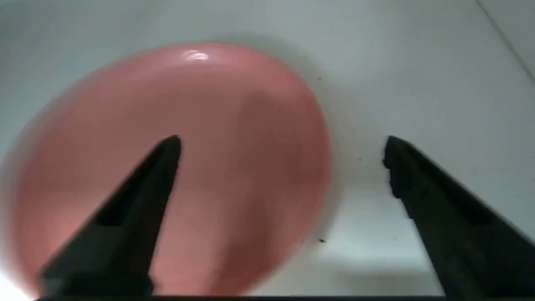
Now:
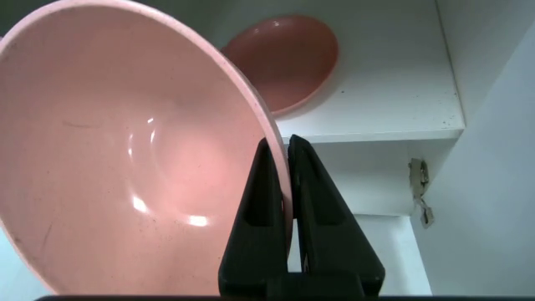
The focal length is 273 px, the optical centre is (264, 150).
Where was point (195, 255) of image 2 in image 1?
out of view
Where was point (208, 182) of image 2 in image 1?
out of view
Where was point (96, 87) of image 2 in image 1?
out of view
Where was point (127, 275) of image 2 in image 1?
out of view
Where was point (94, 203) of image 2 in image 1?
out of view
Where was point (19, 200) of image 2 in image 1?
out of view
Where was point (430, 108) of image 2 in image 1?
out of view
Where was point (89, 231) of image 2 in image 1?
out of view
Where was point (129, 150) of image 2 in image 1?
out of view
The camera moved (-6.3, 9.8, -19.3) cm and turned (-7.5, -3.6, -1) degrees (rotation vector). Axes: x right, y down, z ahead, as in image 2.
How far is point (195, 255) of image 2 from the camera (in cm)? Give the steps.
In image 1: out of view, so can't triangulate
Estimated depth: about 16.1 cm
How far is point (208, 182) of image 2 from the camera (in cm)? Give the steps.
In image 1: out of view, so can't triangulate
Estimated depth: about 16.6 cm
